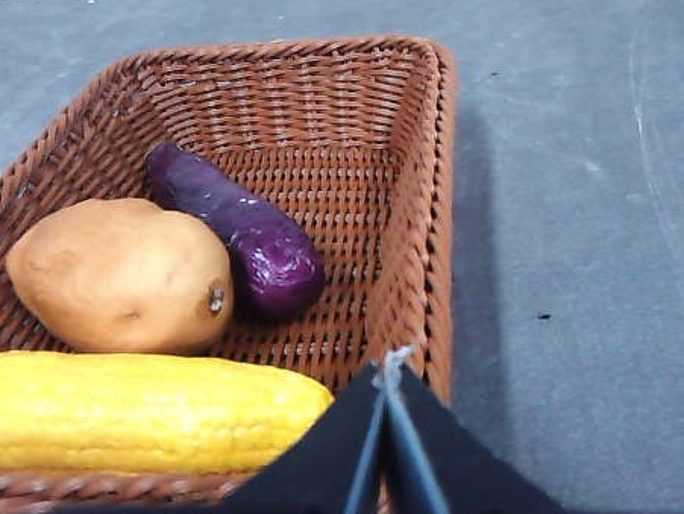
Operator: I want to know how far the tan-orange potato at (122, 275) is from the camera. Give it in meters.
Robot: 0.233 m
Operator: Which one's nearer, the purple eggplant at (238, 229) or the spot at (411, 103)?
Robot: the purple eggplant at (238, 229)
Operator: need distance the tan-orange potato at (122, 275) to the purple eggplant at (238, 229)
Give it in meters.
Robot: 0.051 m
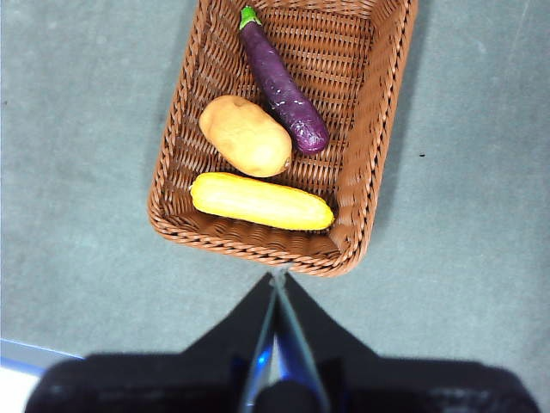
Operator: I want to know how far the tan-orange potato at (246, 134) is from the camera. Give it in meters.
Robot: 0.325 m
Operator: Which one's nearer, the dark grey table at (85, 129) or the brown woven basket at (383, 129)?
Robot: the brown woven basket
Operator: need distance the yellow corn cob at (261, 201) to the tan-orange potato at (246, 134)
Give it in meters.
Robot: 0.059 m
